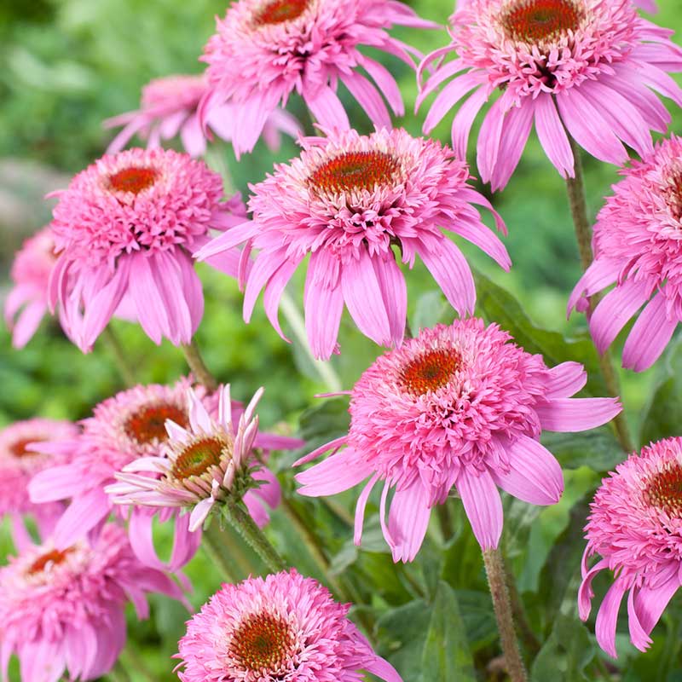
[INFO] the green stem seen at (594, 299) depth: 47.9cm.
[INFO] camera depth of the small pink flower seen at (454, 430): 39.6cm.
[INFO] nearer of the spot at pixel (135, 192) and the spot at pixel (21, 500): The spot at pixel (135, 192).
